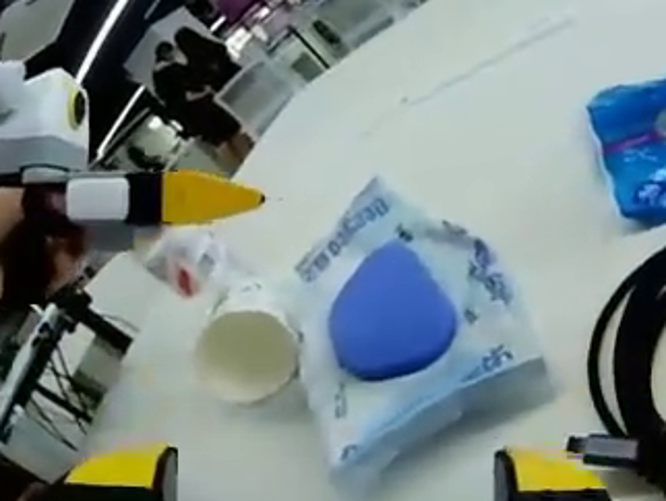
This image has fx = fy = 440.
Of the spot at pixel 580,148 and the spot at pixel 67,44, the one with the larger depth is the spot at pixel 67,44.
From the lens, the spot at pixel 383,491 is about 178 mm away.
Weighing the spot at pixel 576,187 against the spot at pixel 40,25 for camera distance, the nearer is the spot at pixel 576,187.
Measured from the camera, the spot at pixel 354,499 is 185 mm away.
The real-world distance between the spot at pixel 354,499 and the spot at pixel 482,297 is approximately 118 mm.
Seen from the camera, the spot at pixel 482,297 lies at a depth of 209 mm.
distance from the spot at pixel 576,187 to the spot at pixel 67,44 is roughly 5075 mm
